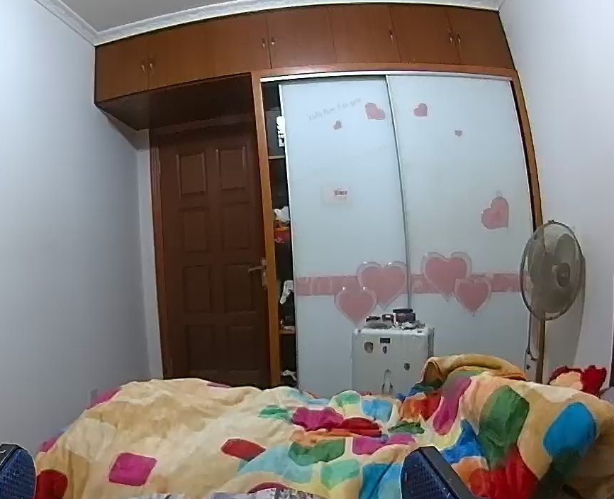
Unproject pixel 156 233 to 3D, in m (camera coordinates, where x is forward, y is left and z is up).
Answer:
(2.990, 1.057, 0.134)

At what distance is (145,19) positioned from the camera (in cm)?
238.6

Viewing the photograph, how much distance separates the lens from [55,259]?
1.917 meters

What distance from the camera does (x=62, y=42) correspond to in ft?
6.735

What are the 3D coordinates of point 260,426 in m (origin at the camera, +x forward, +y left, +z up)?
(0.972, 0.102, -0.416)

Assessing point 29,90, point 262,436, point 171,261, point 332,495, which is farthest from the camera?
point 171,261

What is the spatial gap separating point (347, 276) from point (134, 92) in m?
1.654

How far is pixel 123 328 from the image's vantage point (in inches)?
101.22

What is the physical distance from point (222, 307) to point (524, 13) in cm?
269.5

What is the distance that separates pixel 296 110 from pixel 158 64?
88.4 centimetres

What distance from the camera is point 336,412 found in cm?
120.1

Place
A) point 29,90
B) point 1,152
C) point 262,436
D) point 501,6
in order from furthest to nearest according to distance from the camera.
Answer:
point 501,6, point 29,90, point 1,152, point 262,436

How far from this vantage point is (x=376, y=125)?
2.339 m

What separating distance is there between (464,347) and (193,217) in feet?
6.416

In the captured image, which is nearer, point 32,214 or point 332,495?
point 332,495

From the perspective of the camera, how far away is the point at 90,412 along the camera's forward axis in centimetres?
91.4

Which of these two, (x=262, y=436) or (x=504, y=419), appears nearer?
(x=504, y=419)

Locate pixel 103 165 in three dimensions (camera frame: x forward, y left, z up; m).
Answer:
(2.515, 1.235, 0.571)

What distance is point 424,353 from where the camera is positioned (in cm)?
185.5

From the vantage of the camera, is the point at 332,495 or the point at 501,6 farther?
the point at 501,6

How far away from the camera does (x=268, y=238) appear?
231.2 cm

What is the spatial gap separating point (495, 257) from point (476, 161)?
52.0 cm

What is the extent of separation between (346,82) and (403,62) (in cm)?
35.9
